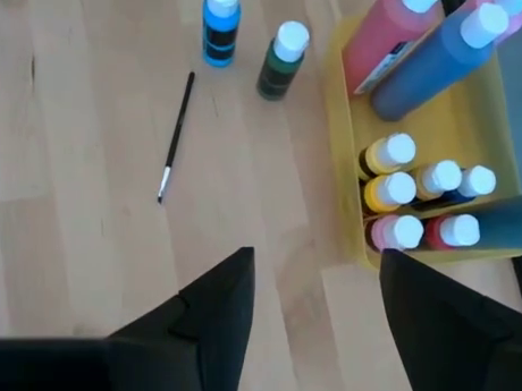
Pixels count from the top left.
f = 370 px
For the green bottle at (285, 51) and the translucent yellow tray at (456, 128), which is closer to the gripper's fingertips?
green bottle
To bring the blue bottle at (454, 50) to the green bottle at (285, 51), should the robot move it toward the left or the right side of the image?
left
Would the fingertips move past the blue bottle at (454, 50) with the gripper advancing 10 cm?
No
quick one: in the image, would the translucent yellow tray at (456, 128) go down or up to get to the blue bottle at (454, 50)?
up
